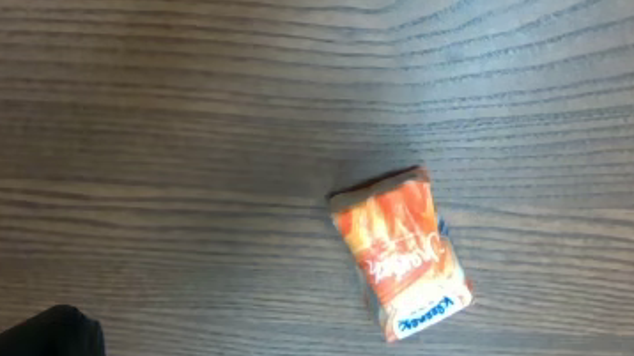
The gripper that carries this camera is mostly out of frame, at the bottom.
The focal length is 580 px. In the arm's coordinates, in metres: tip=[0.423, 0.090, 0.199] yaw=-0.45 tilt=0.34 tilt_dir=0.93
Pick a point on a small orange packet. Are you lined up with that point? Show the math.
Small orange packet: pixel (385, 213)
Where the gripper would land: (339, 153)
Gap right in the image ≈ 0.022 m
Gap up in the image ≈ -0.024 m
Image right, in the arm's axes = (cos(yaw), sin(yaw)) = (cos(-0.45), sin(-0.45)) = (0.900, -0.435)
Image up, in the arm's axes = (-sin(yaw), cos(yaw)) = (0.435, 0.900)
Move = gap right × image right + gap up × image up = 0.022 × (0.900, -0.435) + (-0.024) × (0.435, 0.900) = (0.009, -0.031) m
New position = tip + move = (0.423, 0.090) + (0.009, -0.031) = (0.432, 0.059) m
Distance to move = √(0.009² + (-0.031)²) = 0.032 m
Lined up (within 0.02 m)? 0.032 ≥ 0.02, so no
